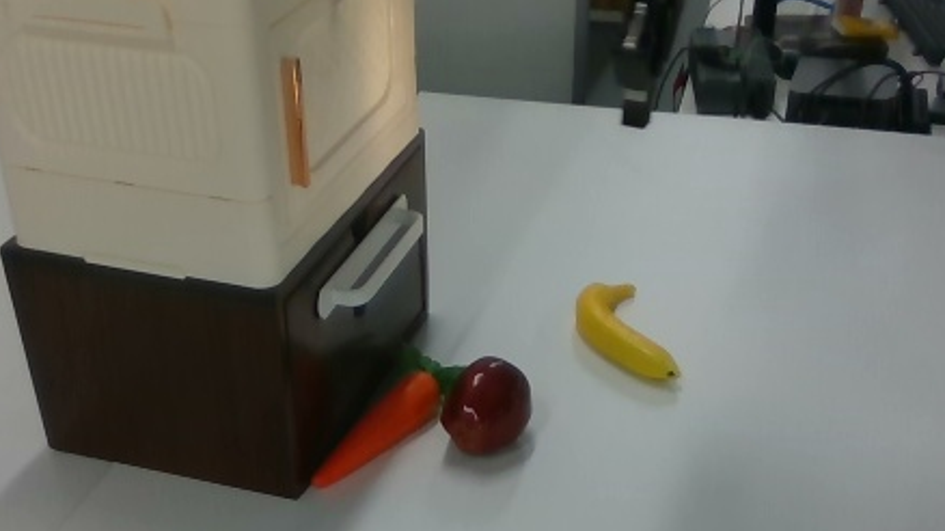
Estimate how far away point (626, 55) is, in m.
0.988
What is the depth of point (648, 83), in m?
1.023
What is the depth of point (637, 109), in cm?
106.2
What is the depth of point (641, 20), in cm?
98.6
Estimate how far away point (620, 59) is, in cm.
99.7
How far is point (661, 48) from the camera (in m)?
1.019
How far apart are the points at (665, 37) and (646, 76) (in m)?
0.034
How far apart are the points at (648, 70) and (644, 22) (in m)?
0.037
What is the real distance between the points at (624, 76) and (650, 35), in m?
0.039
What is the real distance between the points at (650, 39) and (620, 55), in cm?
3.5
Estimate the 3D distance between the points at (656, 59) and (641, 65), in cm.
3.9
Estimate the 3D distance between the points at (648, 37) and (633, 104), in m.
0.068
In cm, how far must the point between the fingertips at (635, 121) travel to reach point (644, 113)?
1.5
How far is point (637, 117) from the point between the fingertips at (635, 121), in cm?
1.8
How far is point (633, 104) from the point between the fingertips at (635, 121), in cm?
2.5
